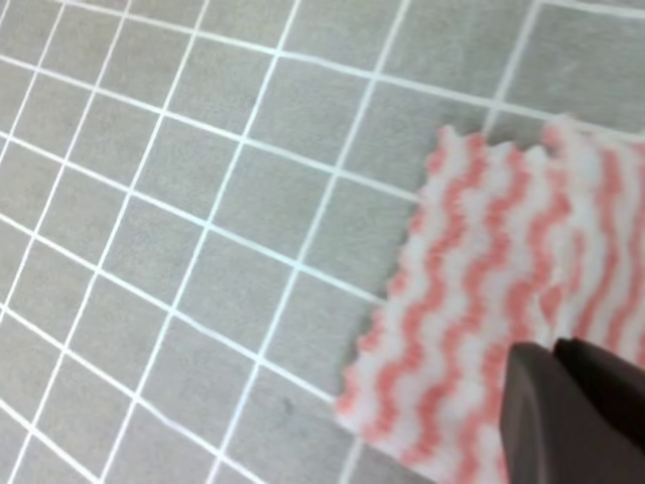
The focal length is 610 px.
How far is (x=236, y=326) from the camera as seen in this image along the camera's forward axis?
0.812ft

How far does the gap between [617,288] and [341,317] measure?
0.092 m

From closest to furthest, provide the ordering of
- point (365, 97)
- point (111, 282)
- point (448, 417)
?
point (448, 417)
point (365, 97)
point (111, 282)

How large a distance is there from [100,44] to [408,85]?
17.0cm

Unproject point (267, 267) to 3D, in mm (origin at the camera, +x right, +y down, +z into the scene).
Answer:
(-18, 3, 246)

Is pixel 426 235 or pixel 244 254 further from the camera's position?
pixel 244 254

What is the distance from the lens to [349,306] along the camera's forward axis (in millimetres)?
227

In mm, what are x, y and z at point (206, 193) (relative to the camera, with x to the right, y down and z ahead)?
(-46, -29, 267)

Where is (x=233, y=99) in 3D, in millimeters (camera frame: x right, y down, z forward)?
(-34, -70, 269)

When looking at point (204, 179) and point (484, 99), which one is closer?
point (484, 99)

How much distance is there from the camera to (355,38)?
9.70 inches

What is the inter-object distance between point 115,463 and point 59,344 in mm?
64

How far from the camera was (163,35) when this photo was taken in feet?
0.965

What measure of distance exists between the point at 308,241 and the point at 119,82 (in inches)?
5.40

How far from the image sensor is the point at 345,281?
0.754 ft

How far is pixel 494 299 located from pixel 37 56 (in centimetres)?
27.4

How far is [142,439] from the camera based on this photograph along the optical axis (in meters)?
0.259

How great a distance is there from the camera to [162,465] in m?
0.252

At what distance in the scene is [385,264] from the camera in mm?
224

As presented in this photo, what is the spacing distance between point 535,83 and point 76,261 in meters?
0.216

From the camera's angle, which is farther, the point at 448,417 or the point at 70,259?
the point at 70,259

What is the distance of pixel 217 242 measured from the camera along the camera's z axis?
0.259 m

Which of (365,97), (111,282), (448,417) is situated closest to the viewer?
(448,417)
